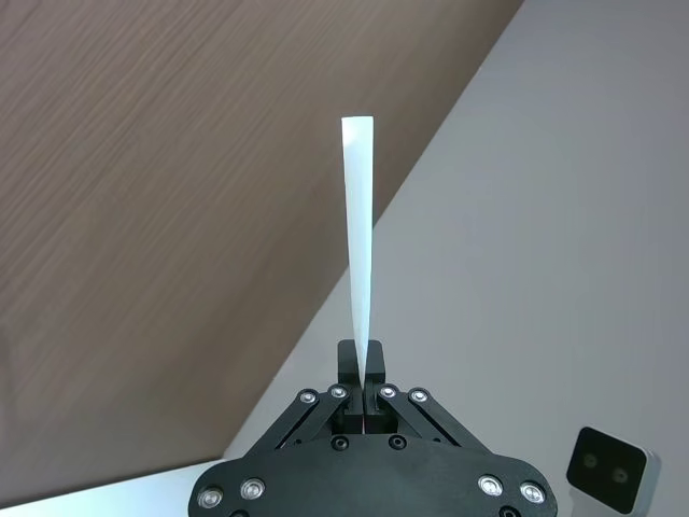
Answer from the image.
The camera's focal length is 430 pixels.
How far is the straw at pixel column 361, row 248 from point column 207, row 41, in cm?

Around 25.9 centimeters.

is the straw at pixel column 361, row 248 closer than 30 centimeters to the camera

Yes

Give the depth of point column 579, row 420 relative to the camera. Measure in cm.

About 62.4 centimeters.

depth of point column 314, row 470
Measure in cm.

Maybe 10.8 centimeters.

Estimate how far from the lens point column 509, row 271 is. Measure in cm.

Looks like 72.1 centimeters.

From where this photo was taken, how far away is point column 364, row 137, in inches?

5.5 inches from the camera.

